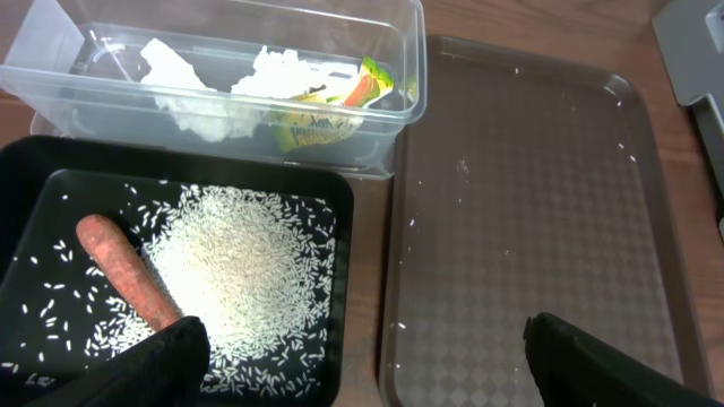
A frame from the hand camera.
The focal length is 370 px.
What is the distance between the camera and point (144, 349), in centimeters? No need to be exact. 8 cm
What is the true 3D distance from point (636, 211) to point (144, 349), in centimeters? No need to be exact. 46 cm
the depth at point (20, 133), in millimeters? 323 mm
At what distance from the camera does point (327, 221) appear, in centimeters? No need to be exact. 33 cm
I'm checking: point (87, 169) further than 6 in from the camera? yes
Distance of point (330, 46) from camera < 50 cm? yes
